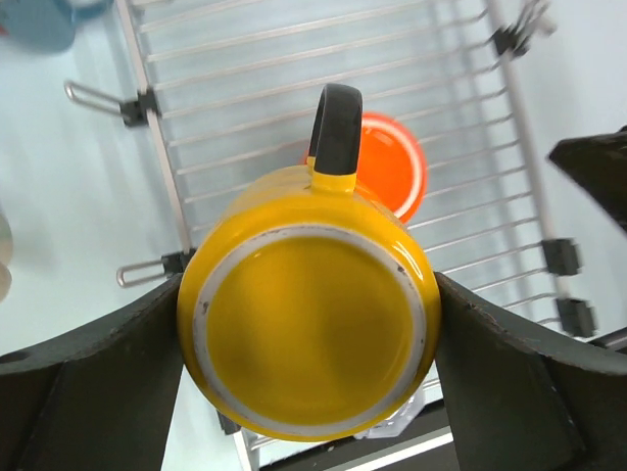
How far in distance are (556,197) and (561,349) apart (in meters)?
0.400

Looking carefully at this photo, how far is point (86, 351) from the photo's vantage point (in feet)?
0.258

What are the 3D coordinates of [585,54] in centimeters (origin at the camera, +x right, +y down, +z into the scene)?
(28.9, -19.2, 41.7)

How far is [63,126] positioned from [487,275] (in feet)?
1.397

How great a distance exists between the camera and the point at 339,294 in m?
0.115

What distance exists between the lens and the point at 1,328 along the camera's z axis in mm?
346

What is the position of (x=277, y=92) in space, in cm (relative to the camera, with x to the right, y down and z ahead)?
(-3.4, -13.5, 37.6)

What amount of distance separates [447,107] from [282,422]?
0.361 metres

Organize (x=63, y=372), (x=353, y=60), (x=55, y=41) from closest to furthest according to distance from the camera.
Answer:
(x=63, y=372), (x=55, y=41), (x=353, y=60)

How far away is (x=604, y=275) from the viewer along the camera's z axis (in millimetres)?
420

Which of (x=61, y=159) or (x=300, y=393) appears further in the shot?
(x=61, y=159)

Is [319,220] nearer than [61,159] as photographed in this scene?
Yes

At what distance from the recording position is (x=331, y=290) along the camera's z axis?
0.375ft

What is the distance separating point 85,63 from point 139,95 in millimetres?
108

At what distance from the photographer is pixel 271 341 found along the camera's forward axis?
0.384 feet

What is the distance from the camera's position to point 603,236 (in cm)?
42.0

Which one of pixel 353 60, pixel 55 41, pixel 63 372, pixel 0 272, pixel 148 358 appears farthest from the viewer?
pixel 353 60

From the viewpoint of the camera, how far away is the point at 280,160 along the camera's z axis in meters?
0.377

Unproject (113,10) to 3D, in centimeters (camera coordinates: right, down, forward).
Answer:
(-18.1, -20.3, 35.8)

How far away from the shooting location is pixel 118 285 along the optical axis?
1.175 feet

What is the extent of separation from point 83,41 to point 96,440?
0.386 meters

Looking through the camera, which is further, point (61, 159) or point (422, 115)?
point (422, 115)

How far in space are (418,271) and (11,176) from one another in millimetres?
381
